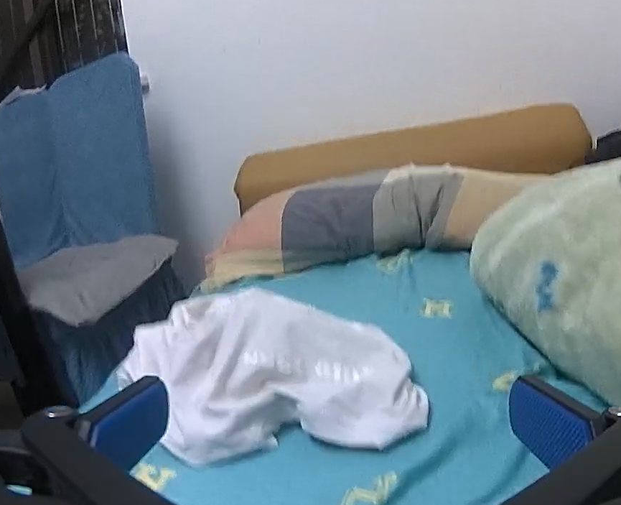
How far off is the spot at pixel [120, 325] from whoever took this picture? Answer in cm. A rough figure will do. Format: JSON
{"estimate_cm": 114}
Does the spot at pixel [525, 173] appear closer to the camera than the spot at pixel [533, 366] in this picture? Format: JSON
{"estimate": false}
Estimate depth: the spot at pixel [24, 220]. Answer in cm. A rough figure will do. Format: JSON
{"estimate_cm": 154}
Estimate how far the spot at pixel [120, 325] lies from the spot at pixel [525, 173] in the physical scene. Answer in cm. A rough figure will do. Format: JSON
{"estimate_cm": 96}
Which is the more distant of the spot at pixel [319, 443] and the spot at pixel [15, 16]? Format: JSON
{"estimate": "spot at pixel [15, 16]"}
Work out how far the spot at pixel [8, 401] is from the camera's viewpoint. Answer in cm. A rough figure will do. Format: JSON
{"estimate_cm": 147}
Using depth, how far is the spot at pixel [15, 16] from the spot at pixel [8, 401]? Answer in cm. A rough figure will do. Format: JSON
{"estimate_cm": 135}
